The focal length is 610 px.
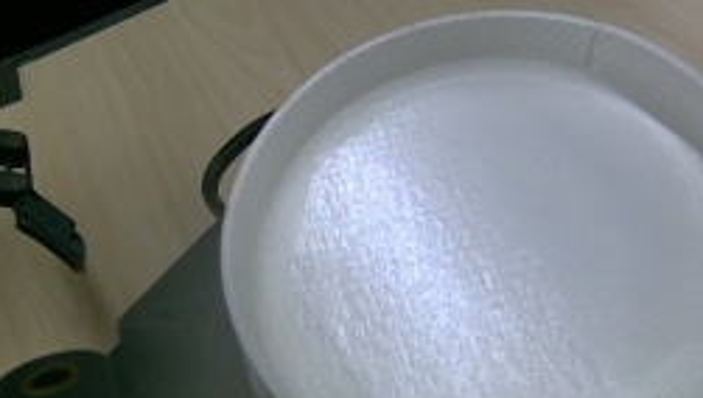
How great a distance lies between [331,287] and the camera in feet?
0.23

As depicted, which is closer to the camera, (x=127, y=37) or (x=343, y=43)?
(x=343, y=43)

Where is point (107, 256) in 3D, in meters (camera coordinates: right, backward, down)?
(-0.144, -0.391, 0.035)

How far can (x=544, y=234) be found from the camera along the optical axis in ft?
0.23

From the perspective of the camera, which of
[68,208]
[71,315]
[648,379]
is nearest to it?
[648,379]

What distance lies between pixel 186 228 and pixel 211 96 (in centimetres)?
10.8

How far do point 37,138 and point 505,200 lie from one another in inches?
17.88

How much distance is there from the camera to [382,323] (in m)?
0.07

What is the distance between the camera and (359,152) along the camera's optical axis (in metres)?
0.08

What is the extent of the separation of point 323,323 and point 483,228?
0.85 inches

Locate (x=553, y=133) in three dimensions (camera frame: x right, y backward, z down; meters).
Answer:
(0.027, -0.078, -0.009)

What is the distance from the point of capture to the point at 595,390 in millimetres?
59

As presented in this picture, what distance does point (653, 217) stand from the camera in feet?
0.22

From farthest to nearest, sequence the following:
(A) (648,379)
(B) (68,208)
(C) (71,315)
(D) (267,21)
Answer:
(D) (267,21), (B) (68,208), (C) (71,315), (A) (648,379)

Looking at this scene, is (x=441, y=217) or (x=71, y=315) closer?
(x=441, y=217)

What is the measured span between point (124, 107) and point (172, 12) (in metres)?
0.10

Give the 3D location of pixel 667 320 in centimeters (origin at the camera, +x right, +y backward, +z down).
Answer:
(3.4, -6.1, 1.3)

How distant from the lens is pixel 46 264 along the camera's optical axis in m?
0.40

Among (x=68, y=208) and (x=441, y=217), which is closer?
(x=441, y=217)

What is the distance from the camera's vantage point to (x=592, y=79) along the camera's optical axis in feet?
0.27

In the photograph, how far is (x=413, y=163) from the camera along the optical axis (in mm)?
80

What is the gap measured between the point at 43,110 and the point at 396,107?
1.488ft
